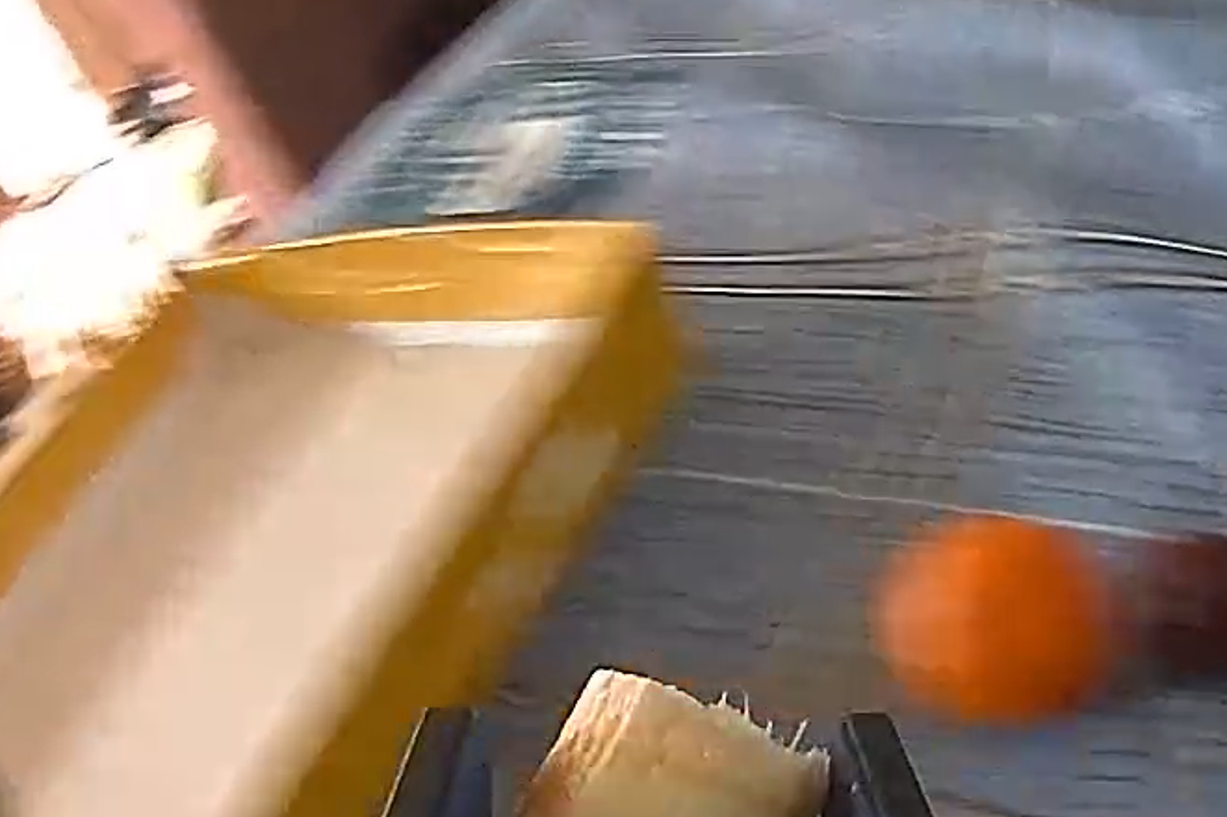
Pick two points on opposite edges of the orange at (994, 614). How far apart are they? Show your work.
True size ≈ 3.7 cm
Opposite edges: (994, 518), (994, 721)
Apparent size = 721 - 518 = 203 px
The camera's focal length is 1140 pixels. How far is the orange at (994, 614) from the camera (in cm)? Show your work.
Depth = focal length · true size / apparent size = 1140 · 3.7 / 203 = 20.8 cm
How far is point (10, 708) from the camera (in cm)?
33.5
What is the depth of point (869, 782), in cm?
10.2
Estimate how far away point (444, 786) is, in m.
0.10
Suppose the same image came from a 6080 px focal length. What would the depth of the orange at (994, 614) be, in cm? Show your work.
Depth = focal length · true size / apparent size = 6080 · 3.7 / 203 = 110.8 cm
